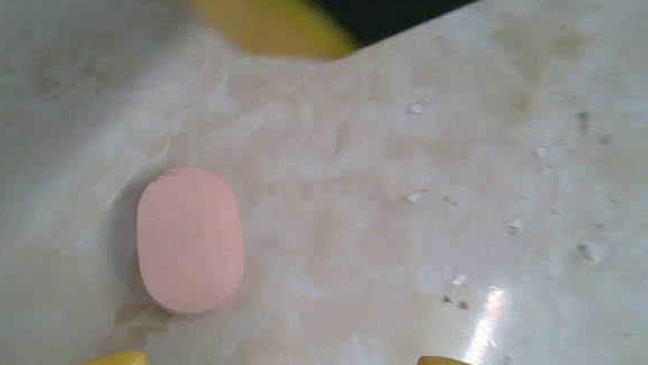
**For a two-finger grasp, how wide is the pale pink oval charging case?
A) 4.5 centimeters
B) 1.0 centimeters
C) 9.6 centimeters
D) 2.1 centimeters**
A) 4.5 centimeters

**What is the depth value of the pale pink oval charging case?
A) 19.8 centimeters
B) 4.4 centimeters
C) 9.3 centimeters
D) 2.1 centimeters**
A) 19.8 centimeters

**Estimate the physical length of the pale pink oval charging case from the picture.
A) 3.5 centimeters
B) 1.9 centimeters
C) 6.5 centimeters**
C) 6.5 centimeters

